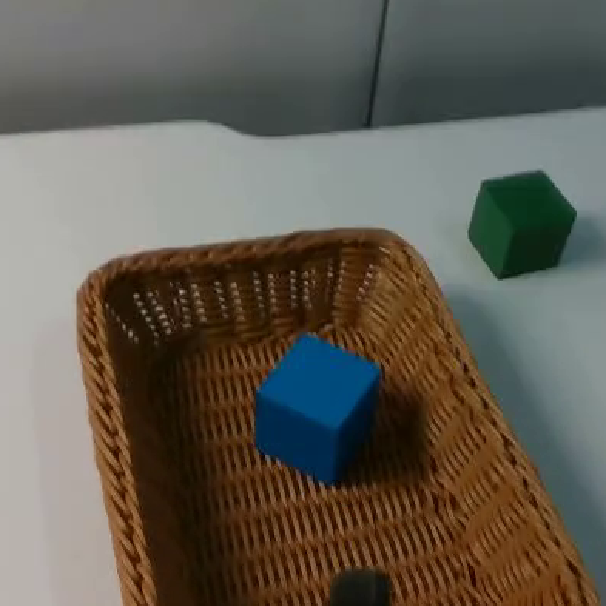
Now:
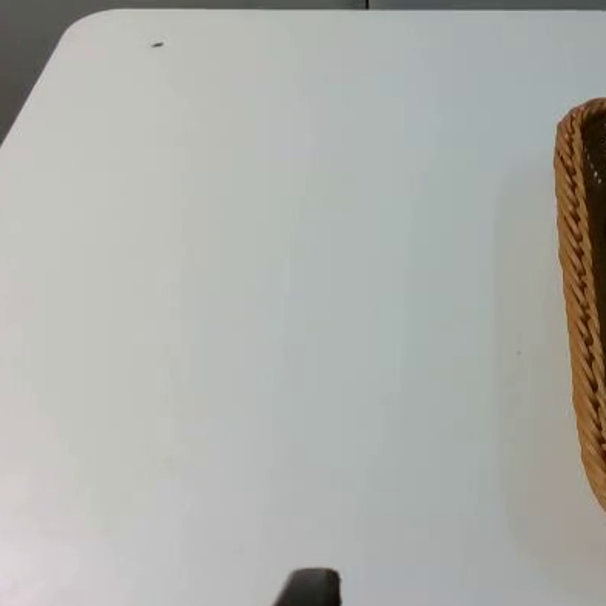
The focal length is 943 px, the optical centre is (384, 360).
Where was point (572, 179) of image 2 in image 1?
[99, 361]
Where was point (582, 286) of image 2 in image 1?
[122, 491]
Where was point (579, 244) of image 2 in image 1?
[114, 439]
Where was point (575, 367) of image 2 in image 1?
[125, 595]
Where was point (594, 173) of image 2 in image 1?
[128, 333]
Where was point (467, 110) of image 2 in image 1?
out of view
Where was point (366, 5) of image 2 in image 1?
out of view
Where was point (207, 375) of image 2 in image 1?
out of view
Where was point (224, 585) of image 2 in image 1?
out of view
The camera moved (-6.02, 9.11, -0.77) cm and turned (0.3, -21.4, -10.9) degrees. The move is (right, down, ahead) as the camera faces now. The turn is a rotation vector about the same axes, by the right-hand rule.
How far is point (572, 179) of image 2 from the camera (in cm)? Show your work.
Match in image 1: (99, 361)
Lens distortion: small
With the camera's turn undone = (99, 361) rotated by (-0.3, 21.4, 10.9) degrees = (462, 347)
Disparity in y = 347 - 179 = 168 px
Pixels from centre = 347 - 360 = -13 px
Depth = (focal length * move down - pixels from centre * move ahead) / disparity = (943 * 9.11 - (-13) * (-0.77)) / 168 = (8590.73 - 10.01) / 168 = 8580.72 / 168 = 51.1 cm
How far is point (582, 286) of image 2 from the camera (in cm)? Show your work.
Match in image 1: (122, 491)
Lens distortion: small
With the camera's turn undone = (122, 491) rotated by (-0.3, 21.4, 10.9) degrees = (459, 474)
Disparity in y = 474 - 286 = 188 px
Pixels from centre = 474 - 360 = 114 px
Depth = (focal length * move down - pixels from centre * move ahead) / disparity = (943 * 9.11 - 114 * (-0.77)) / 188 = (8590.73 - (-87.78)) / 188 = 8678.51 / 188 = 46.2 cm
